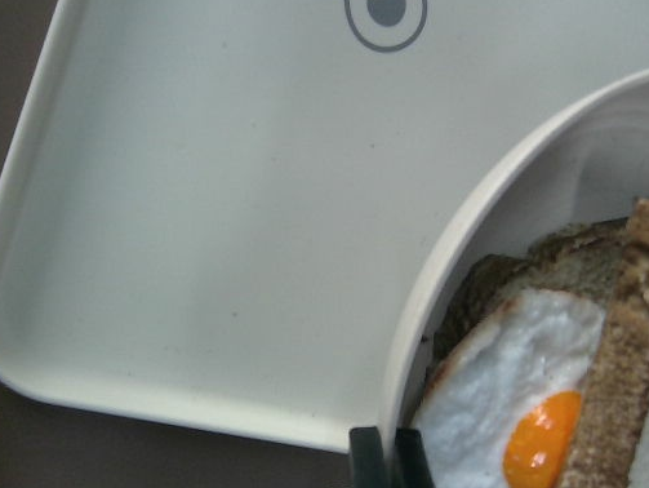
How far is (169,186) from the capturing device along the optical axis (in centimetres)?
21.7

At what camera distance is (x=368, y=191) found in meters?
0.247

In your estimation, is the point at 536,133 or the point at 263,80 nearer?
the point at 536,133

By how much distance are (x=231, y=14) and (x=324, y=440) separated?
17.1 cm

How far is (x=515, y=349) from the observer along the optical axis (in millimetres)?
191

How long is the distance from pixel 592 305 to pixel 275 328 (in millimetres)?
118

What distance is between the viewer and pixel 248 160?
8.91 inches

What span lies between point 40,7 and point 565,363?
0.679ft

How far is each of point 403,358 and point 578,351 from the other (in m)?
0.072

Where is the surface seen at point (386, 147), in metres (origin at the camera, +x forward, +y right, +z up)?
(0.246, 0.025, 0.040)

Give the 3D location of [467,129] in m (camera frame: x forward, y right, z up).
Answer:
(0.259, 0.062, 0.050)

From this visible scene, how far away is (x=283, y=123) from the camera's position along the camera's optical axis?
9.02 inches

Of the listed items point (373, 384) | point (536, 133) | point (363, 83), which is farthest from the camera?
point (373, 384)

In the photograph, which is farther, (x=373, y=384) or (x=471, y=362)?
(x=373, y=384)

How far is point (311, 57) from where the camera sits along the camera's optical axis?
22.9cm

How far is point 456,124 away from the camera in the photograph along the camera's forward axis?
0.257m

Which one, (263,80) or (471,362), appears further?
(263,80)

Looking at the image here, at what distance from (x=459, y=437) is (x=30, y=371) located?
0.478ft

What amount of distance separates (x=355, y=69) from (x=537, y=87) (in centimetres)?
9.0

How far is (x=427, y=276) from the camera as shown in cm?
16.5

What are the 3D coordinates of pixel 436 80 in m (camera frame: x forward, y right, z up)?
(0.250, 0.047, 0.068)

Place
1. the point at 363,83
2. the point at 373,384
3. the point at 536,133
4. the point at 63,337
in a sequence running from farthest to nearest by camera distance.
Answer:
the point at 373,384 > the point at 363,83 > the point at 63,337 > the point at 536,133

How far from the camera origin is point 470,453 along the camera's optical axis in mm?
195
